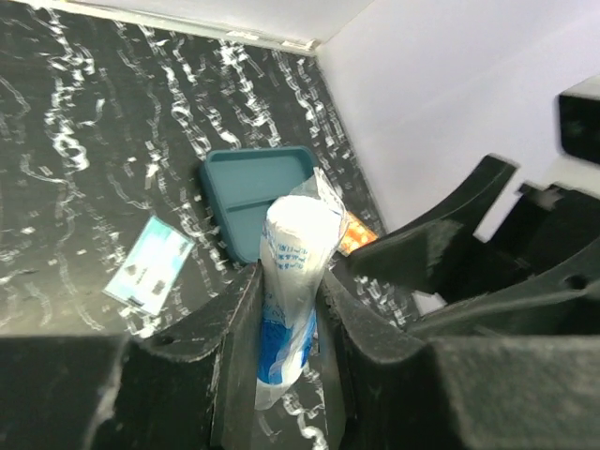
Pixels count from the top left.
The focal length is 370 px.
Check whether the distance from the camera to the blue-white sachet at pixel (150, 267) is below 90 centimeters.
Yes.
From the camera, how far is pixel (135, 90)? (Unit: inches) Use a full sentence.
The distance from the camera to pixel (135, 90) is 18.2 inches.
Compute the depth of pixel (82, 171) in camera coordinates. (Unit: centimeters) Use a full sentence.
The range from the camera to pixel (82, 171) is 38.7 centimeters.
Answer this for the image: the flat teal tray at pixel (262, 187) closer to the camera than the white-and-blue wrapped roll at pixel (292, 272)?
No.
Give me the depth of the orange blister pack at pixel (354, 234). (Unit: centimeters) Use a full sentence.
In this image, the depth of the orange blister pack at pixel (354, 234) is roughly 66.1 centimeters.
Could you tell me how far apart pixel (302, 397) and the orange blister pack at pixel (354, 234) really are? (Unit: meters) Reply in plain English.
Straight-line distance, pixel (302, 397) to the orange blister pack at pixel (354, 234): 0.291 meters.
